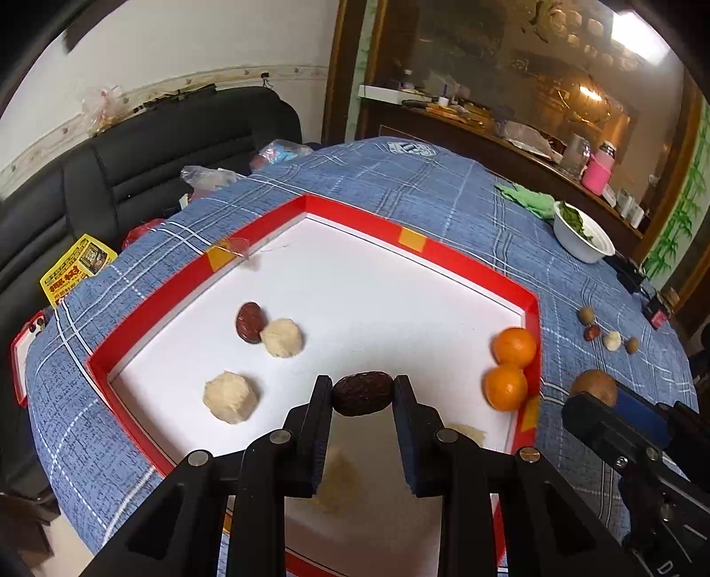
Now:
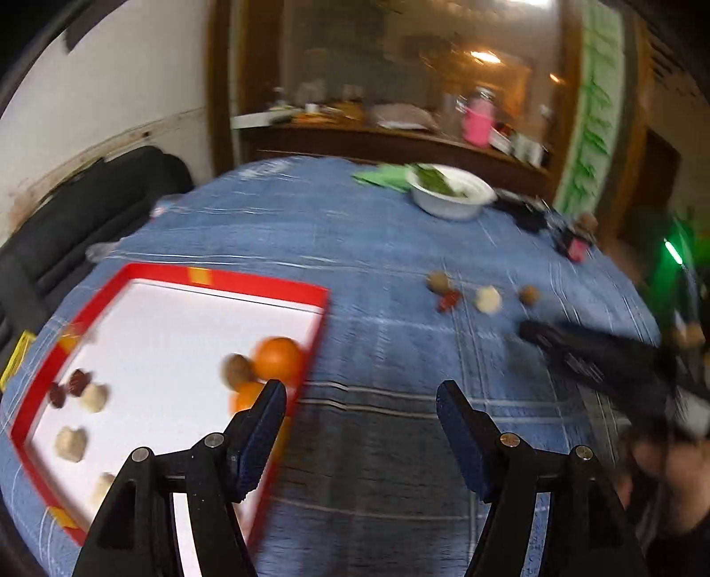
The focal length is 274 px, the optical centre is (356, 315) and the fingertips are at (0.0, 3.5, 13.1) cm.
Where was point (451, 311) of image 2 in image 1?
[592, 341]
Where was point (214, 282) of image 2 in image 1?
[425, 251]
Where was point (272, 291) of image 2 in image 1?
[486, 281]
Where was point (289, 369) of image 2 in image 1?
[530, 359]
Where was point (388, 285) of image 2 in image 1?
[555, 304]
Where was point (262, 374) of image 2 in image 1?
[507, 358]
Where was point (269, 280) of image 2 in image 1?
[485, 269]
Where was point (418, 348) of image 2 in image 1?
[578, 363]
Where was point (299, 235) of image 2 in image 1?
[476, 229]
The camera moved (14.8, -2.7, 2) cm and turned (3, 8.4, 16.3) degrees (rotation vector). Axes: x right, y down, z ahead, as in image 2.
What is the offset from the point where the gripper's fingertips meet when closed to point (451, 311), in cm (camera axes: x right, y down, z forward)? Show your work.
Match in image 1: (592, 341)
Lens distortion: too large to triangulate
Estimated depth ≈ 25.0 cm
Right of the camera ≈ 9.0 cm
Down from the camera ≈ -0.4 cm
From the fingertips = (right, down, depth) - fingertips = (9.0, -0.4, 25.0) - (0.0, 3.5, 13.1) = (9.0, -3.9, 11.9) cm
Between the fingers? no
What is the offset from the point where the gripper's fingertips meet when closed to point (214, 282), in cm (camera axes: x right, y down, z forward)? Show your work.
Match in image 1: (425, 251)
Lens distortion: too large to triangulate
Estimated depth ≈ 23.8 cm
Right of the camera ≈ -13.7 cm
Down from the camera ≈ -3.2 cm
From the fingertips = (right, down, depth) - fingertips = (-13.7, -3.2, 23.8) - (0.0, 3.5, 13.1) = (-13.7, -6.7, 10.7) cm
Between the fingers? no
